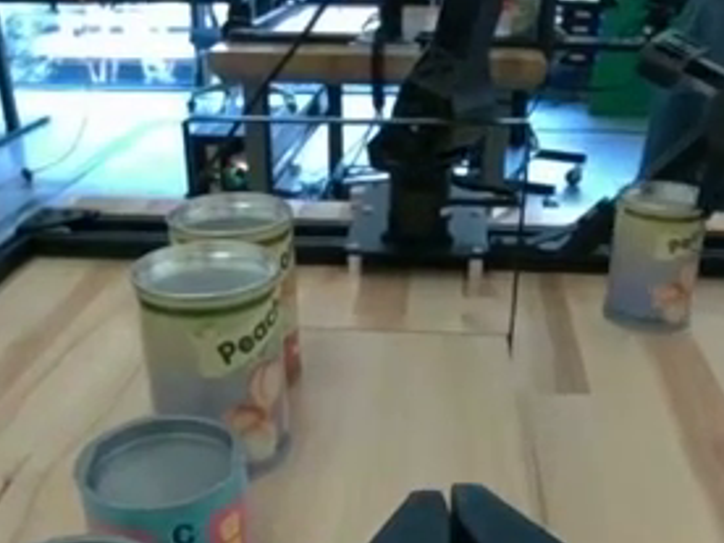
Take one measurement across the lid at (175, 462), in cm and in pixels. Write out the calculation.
True size ≈ 6.2 cm
Endpoints: (77, 462), (242, 462)
Size in the image = 242 - 77 = 165 px
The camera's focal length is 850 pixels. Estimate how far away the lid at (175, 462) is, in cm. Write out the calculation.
Distance from the camera = focal length × true size / size in the image = 850 × 6.2 / 165 = 31.9 cm
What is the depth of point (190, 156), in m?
2.684
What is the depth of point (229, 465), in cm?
33.0
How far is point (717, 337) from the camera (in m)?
0.647
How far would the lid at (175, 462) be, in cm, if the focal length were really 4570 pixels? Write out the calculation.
Distance from the camera = focal length × true size / size in the image = 4570 × 6.2 / 165 = 171.7 cm
